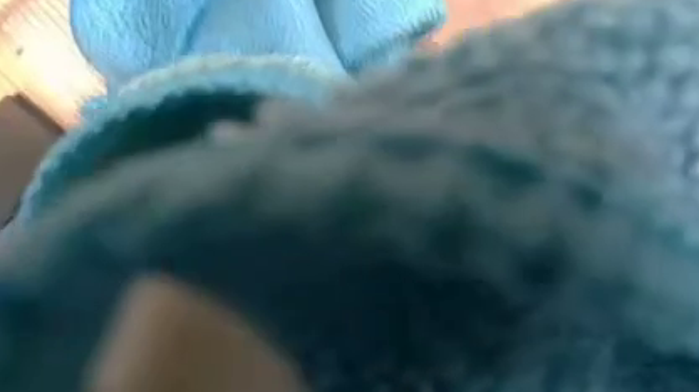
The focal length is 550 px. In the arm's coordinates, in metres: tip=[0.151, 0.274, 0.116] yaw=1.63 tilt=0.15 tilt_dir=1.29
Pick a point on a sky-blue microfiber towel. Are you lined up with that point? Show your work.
Sky-blue microfiber towel: at (527, 243)
Spot straight below the gripper: (349, 137)
Gap right in the image: about 0.000 m
Gap up in the image: about 0.035 m, ignoring height (the point only appears below the landing spot because of the viewpoint)
Image right, in the arm's axes = (cos(yaw), sin(yaw)) = (cos(1.63), sin(1.63)) = (-0.059, 0.998)
Image up, in the arm's axes = (-sin(yaw), cos(yaw)) = (-0.998, -0.059)
Move = gap right * image right + gap up * image up = 0.000 * (-0.059, 0.998) + 0.035 * (-0.998, -0.059) = (-0.035, -0.002) m
Goal = tip + move = (0.151, 0.274) + (-0.035, -0.002) = (0.116, 0.272) m
Length of the move = sqrt((-0.035)^2 + (-0.002)^2) = 0.035 m
Lined up (within 0.02 m)? 0.035 >= 0.02, so no
